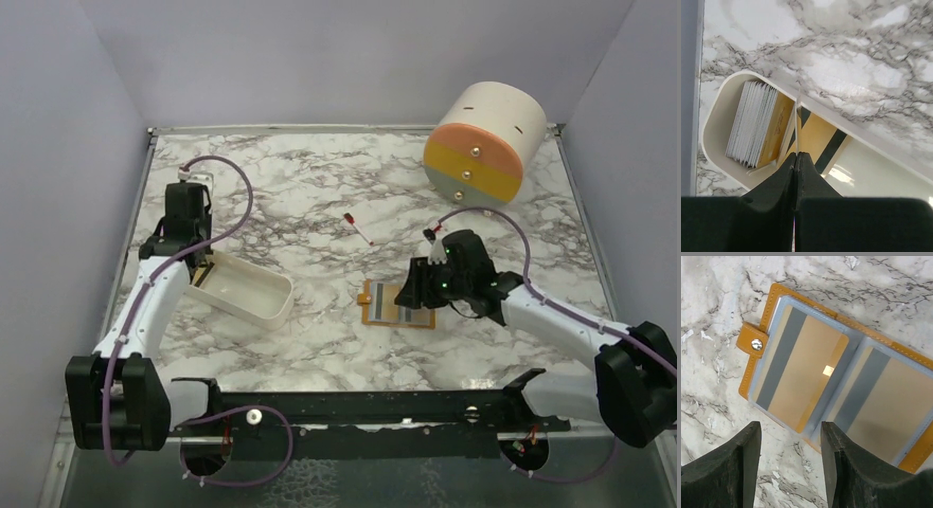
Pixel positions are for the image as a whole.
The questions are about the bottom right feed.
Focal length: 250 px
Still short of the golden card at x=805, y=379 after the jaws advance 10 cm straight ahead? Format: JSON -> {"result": false}
